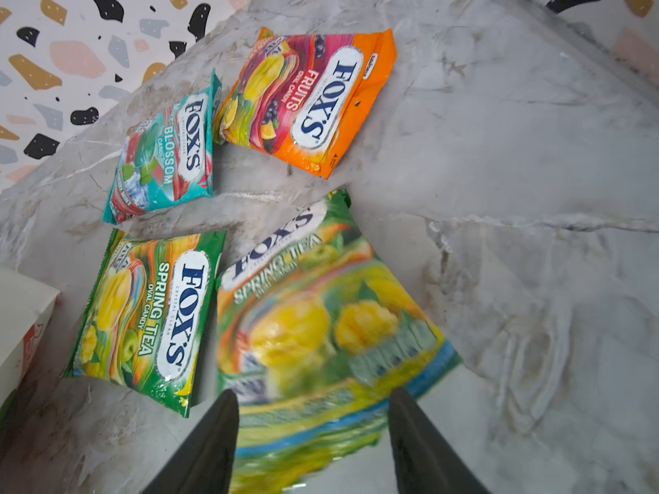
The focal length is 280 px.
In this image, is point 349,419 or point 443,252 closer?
point 349,419

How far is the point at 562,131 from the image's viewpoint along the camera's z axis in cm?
19.9

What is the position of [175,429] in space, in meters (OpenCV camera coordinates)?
(-0.125, 0.137, 0.215)

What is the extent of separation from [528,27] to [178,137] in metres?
0.328

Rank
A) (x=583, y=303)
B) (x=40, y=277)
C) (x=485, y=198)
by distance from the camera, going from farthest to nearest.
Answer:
(x=40, y=277)
(x=485, y=198)
(x=583, y=303)

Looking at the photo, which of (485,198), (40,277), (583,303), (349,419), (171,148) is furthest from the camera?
(40,277)

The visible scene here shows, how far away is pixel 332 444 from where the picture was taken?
0.134m

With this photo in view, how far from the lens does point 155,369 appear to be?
21.3 cm

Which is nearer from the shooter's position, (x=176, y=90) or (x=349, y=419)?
(x=349, y=419)

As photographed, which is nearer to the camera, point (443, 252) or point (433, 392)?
point (433, 392)

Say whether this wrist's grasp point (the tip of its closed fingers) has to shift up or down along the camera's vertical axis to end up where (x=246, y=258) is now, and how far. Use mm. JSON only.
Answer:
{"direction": "up", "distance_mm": 43}

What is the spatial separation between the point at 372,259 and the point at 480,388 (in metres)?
0.096

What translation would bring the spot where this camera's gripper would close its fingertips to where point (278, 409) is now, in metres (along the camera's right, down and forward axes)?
(-0.020, 0.027, 0.044)

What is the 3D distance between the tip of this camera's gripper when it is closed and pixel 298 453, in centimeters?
6.0

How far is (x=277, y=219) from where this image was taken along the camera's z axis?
25.0cm

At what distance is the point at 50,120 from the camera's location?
0.434 meters

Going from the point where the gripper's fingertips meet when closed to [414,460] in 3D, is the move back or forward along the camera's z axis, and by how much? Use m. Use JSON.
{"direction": "back", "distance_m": 0.021}

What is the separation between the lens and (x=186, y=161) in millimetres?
275

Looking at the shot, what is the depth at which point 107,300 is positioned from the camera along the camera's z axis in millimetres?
239

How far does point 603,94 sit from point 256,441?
0.298 m

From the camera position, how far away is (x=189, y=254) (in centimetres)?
23.4

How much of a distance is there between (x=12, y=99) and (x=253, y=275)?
0.543 metres

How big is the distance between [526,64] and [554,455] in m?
0.247

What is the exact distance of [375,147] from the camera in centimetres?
24.2

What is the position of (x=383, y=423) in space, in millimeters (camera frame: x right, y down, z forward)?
(25, 78, 133)

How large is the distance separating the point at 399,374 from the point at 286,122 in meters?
0.205

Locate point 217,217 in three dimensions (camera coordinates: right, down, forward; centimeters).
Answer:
(-11.4, -2.8, 27.5)
